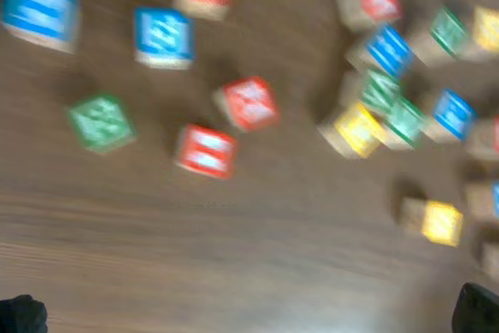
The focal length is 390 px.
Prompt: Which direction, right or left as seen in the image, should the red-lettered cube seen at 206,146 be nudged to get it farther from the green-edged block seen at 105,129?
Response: right

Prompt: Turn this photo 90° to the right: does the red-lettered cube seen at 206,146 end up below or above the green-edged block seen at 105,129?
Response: below

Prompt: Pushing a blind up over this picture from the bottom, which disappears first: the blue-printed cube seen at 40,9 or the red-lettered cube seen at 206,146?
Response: the red-lettered cube

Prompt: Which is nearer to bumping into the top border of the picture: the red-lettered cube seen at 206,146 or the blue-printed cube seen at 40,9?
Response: the blue-printed cube

